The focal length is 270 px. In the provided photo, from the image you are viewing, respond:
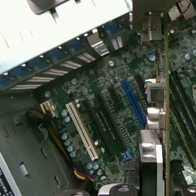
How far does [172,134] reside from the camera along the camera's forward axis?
378mm

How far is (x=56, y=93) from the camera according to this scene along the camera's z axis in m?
0.396

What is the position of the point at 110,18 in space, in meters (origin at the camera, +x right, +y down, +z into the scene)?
(0.011, -0.069, 0.235)

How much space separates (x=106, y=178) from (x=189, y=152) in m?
0.124

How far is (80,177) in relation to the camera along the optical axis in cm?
36.1

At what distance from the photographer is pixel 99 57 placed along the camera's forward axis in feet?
1.230

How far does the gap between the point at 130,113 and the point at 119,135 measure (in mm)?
35

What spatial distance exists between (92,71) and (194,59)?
145 millimetres

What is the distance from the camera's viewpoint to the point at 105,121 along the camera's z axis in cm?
38.9

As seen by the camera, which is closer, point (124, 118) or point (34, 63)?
point (34, 63)

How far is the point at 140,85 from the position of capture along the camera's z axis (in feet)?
1.241

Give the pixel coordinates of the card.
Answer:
[154, 126]

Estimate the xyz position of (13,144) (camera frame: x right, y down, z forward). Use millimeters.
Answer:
(-83, 46, 287)

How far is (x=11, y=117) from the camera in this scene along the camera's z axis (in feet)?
1.008

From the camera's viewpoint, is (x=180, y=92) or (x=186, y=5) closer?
(x=186, y=5)

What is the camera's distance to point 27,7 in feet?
1.368

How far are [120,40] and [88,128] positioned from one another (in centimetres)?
13.8

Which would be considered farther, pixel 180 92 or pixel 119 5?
pixel 180 92
